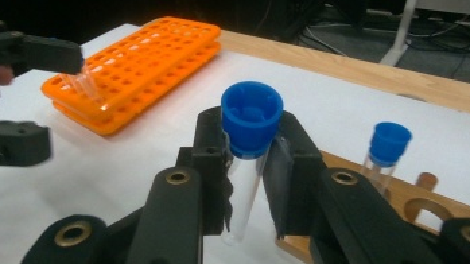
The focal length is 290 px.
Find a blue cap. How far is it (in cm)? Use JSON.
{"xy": [252, 101], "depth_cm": 8.2}
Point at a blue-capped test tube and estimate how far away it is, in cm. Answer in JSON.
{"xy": [392, 135], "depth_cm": 13.9}
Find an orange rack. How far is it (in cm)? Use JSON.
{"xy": [143, 66], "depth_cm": 38.2}
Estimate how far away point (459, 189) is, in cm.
24.8
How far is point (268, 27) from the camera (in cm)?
163.5
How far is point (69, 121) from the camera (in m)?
0.387
